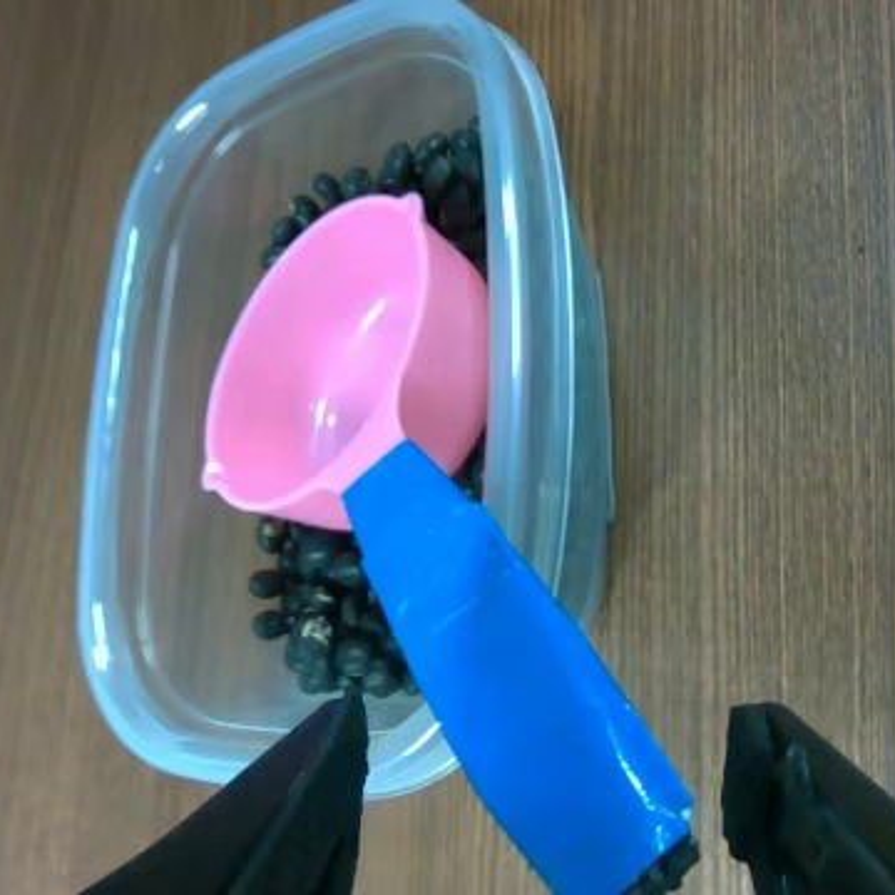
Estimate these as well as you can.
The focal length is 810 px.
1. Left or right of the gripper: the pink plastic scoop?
Left
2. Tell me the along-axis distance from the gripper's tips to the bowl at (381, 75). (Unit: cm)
About 12.6 cm
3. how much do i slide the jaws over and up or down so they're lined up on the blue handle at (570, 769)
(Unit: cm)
0.2 cm right, 0.5 cm down
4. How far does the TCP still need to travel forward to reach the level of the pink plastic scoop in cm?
About 11.1 cm
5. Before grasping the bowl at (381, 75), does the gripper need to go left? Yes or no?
Yes
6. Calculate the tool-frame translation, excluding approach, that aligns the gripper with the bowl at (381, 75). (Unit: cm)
4.0 cm left, 7.2 cm up
